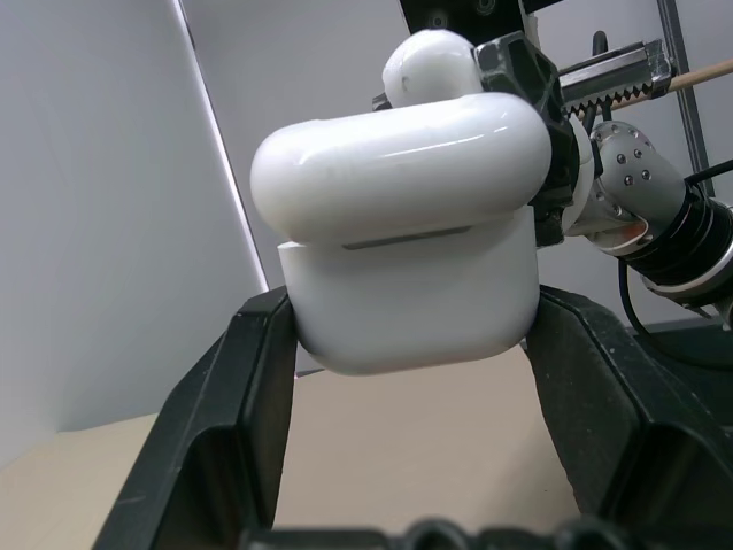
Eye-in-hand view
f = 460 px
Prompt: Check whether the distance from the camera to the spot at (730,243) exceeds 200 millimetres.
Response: Yes.

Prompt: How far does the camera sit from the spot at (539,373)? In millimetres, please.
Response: ~90 millimetres.

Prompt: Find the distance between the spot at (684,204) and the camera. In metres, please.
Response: ~0.262 metres.

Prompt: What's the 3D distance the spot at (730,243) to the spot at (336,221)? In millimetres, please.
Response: ~298 millimetres.

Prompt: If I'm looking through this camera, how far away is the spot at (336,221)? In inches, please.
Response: ~2.8 inches.

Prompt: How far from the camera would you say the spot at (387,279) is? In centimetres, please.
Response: ~8.5 centimetres.

